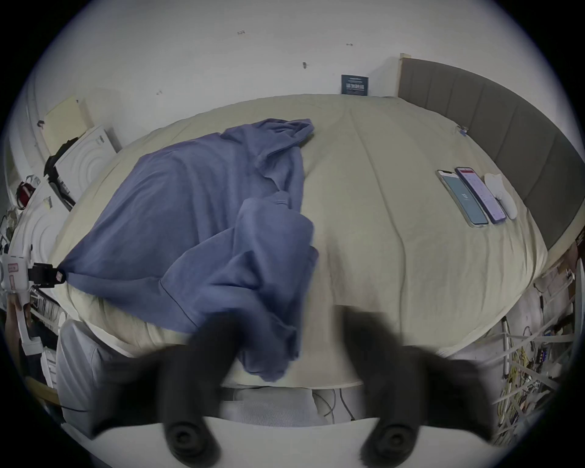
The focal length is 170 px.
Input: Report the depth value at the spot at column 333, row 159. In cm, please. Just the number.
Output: 29.0
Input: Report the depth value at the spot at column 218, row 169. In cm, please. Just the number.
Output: 29.1
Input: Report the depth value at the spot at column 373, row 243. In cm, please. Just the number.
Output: 18.8
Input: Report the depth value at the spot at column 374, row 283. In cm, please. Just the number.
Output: 16.1
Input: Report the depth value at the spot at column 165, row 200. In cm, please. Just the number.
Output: 26.0
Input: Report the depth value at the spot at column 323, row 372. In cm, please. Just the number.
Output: 11.9
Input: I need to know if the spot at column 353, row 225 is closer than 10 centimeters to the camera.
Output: no
